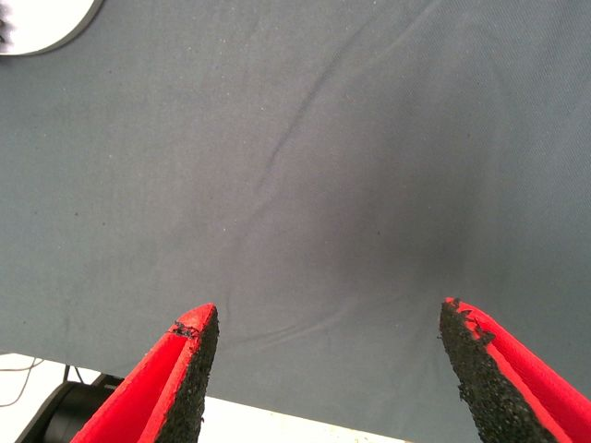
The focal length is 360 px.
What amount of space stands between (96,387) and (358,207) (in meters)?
0.611

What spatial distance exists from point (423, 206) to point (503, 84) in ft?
0.283

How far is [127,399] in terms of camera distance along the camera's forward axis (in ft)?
0.206

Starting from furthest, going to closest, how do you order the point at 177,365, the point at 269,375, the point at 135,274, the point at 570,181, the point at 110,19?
the point at 269,375
the point at 135,274
the point at 570,181
the point at 110,19
the point at 177,365

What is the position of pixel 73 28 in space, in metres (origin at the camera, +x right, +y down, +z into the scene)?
(-0.129, -0.107, 0.200)

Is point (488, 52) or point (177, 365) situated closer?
point (177, 365)

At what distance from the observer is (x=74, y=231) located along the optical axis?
25.0cm

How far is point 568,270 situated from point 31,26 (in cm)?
37.7

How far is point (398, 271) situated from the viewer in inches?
10.07

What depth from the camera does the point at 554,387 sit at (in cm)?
6.3

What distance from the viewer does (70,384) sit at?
582 mm

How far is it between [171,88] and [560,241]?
0.277m

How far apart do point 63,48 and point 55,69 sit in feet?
0.045

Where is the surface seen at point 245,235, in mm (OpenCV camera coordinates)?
(-39, 13, 249)

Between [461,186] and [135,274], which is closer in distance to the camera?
[461,186]

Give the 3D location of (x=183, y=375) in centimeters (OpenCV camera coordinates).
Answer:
(-2.3, 3.1, 6.8)

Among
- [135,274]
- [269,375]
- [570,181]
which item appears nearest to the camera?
[570,181]

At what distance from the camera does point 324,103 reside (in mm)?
216

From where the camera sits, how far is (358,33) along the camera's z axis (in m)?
0.202

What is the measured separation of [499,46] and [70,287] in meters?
0.333

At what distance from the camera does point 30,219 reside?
0.247 metres

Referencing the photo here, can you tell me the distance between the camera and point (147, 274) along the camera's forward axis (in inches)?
10.31
